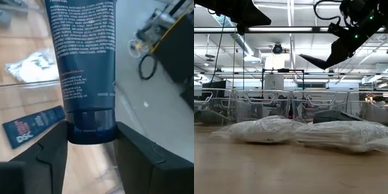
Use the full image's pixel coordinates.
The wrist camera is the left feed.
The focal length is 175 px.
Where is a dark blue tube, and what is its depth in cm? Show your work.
Pixel: (83, 64)
Edges: (58, 72), (114, 72)
Span in the image = 114 - 58 = 56 px
Physical span ≈ 3.1 cm
Depth = focal length * physical span / span in the image = 175 * 3.1 / 56 = 9.7 cm
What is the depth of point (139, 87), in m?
1.90
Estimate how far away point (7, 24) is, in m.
0.39
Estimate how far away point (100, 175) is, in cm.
30.8
